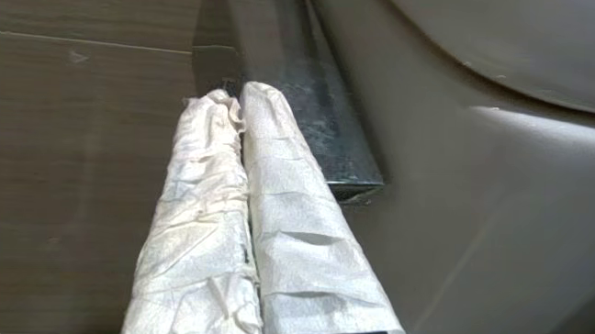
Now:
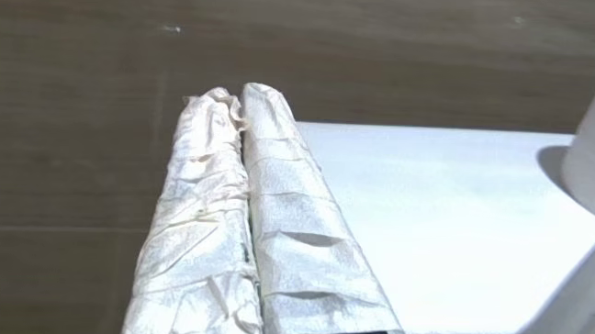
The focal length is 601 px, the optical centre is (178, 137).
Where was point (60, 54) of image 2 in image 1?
out of view
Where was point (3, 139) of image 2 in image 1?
out of view
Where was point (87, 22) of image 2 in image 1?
out of view
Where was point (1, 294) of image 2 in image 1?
out of view
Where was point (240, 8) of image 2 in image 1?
out of view
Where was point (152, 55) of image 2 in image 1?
out of view
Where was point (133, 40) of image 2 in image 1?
out of view
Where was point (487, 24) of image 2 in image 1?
out of view
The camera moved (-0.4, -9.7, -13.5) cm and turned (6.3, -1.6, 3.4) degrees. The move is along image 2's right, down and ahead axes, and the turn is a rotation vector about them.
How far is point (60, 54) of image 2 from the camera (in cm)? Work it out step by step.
Same point in image 1: out of view, so can't triangulate
Estimated depth ≈ 42.4 cm
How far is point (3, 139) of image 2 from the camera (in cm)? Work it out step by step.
Same point in image 1: out of view, so can't triangulate
Estimated depth ≈ 45.6 cm
